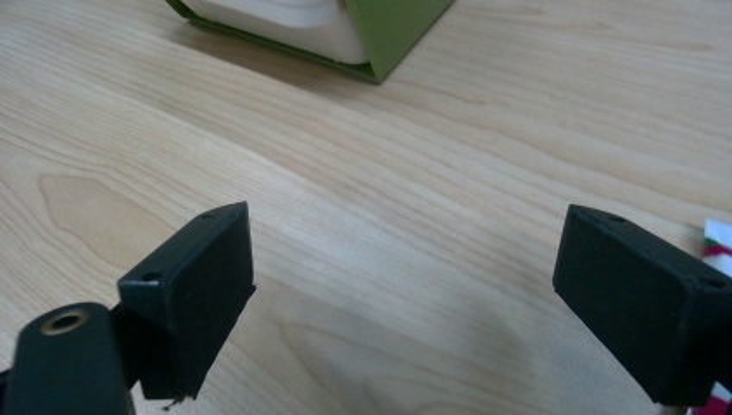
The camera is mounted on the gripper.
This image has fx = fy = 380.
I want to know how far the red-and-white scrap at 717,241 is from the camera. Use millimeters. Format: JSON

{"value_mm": 119}

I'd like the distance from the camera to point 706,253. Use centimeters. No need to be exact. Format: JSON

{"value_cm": 12}

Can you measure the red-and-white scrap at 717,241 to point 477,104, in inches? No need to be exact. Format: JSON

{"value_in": 4}

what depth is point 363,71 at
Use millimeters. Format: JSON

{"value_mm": 180}

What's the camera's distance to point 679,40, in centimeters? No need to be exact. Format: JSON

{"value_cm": 20}

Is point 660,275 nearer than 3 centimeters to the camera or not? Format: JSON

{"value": false}

